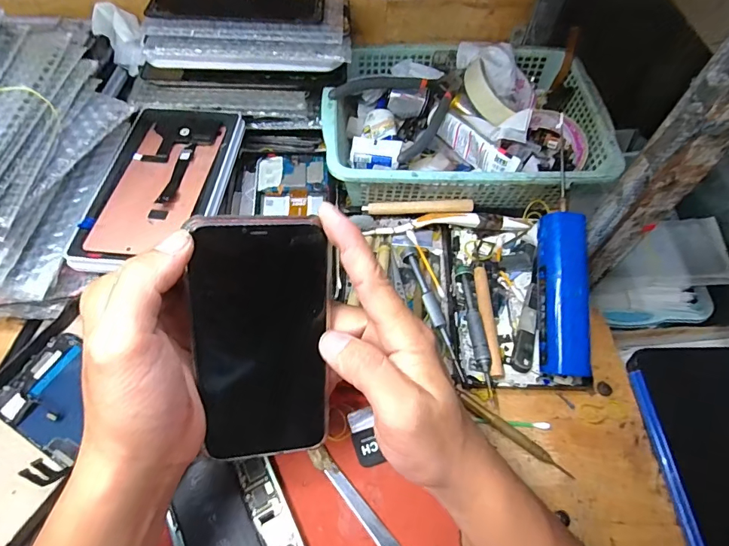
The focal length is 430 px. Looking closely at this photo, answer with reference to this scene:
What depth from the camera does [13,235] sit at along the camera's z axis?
0.31 m

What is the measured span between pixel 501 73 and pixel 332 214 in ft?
1.03

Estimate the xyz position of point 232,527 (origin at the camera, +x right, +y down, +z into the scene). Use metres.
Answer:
(-0.089, 0.171, 0.290)

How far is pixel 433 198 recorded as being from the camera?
41.5cm

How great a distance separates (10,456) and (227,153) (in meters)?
0.28

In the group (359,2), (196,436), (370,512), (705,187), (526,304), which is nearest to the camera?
(196,436)

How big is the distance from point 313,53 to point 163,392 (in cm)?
30.0

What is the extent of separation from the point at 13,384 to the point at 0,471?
0.06 meters

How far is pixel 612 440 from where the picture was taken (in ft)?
1.09

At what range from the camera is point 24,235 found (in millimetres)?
320

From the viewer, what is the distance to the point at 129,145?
39.1 cm

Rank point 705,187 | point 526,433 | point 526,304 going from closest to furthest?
point 526,433 < point 526,304 < point 705,187

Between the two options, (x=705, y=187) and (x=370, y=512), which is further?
(x=705, y=187)

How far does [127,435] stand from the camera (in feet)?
0.62

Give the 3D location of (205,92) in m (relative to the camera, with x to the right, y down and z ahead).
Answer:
(-0.158, -0.179, 0.430)

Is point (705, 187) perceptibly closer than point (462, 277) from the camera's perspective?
No

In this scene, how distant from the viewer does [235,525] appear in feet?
0.95

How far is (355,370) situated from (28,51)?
1.173 ft

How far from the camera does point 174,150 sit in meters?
0.39

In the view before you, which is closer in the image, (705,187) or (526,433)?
(526,433)

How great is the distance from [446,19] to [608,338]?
35.0 centimetres

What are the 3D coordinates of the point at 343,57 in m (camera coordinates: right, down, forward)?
(-0.019, -0.188, 0.377)

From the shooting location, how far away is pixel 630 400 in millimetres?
347
